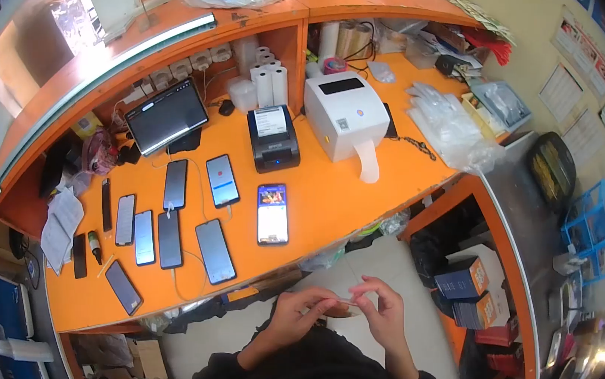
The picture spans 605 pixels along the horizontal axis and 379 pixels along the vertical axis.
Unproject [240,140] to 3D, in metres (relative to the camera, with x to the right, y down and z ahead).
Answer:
(-0.192, -0.153, 0.694)

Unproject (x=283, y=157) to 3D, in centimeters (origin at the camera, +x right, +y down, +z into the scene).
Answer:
(-5.1, -8.7, 63.2)

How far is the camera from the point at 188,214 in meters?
0.585

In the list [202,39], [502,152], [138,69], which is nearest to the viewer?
[138,69]

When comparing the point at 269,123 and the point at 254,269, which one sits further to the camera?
the point at 269,123

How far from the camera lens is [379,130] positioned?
59.3 cm

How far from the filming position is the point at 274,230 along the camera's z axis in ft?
1.871

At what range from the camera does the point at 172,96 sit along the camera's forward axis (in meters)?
0.581

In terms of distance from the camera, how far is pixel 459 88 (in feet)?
2.866

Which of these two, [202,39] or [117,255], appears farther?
[117,255]

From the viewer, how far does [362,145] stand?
606 millimetres

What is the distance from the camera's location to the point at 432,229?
122.9cm

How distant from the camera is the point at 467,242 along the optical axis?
3.349ft

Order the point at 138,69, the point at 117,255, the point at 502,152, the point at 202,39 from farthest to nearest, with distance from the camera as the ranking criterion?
the point at 502,152
the point at 117,255
the point at 202,39
the point at 138,69

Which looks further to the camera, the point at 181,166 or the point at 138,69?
the point at 181,166

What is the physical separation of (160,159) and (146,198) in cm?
14.2

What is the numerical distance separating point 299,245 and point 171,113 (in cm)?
53.7

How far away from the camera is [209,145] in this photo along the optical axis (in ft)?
2.235

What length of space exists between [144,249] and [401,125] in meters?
0.916

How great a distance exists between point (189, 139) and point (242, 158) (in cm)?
21.2

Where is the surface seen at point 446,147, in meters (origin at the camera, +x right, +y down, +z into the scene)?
(0.501, -0.144, 0.680)

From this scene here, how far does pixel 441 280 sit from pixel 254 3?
4.691ft

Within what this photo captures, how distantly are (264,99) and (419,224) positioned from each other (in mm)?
910
